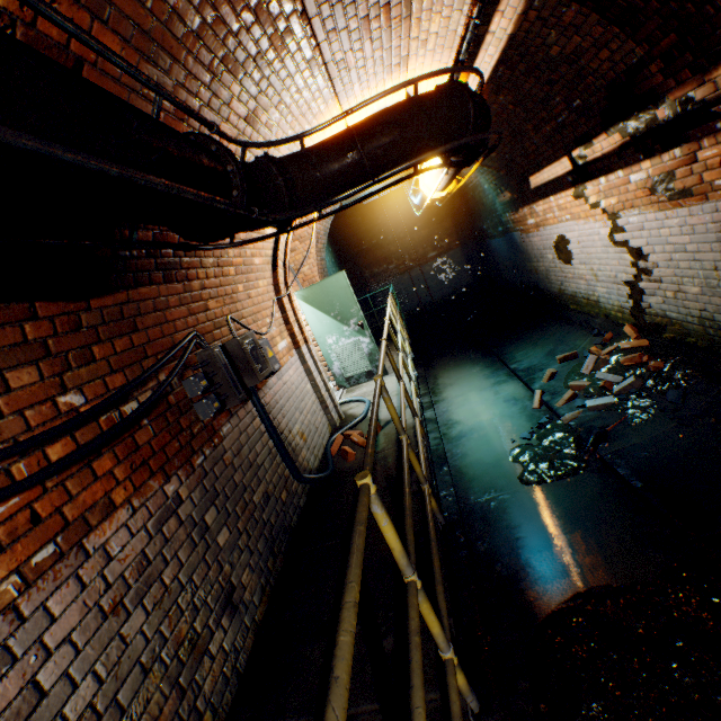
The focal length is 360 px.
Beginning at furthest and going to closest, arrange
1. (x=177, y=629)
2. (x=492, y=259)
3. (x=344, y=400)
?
(x=492, y=259) → (x=344, y=400) → (x=177, y=629)

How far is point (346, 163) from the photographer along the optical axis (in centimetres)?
278

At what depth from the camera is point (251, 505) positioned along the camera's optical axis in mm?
3000

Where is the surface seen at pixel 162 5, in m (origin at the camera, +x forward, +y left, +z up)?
(1.87, 1.03, 1.85)

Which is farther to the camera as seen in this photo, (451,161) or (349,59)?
(451,161)

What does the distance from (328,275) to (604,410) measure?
6.57 m

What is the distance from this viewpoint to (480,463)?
4.90 m

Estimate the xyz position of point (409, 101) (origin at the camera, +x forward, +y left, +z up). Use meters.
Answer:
(2.72, -0.37, 1.95)

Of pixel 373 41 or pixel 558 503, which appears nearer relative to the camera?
pixel 373 41

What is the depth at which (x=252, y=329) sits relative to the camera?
12.8ft

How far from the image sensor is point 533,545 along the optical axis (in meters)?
3.43

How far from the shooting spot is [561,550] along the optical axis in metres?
3.27

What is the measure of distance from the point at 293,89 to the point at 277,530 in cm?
409

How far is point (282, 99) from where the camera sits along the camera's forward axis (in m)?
3.40

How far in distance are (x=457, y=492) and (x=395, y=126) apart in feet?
13.1

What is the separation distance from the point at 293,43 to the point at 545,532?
191 inches

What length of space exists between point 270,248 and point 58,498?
3926 mm

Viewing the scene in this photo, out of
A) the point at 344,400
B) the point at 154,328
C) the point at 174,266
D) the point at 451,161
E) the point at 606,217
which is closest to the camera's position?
the point at 154,328

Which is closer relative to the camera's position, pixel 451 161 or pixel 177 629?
pixel 177 629

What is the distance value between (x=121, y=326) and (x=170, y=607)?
65.2 inches

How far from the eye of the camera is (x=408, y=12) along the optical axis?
3014 mm

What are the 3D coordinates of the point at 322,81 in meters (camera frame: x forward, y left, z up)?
(3.65, 0.38, 2.82)

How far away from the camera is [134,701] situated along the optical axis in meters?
1.66
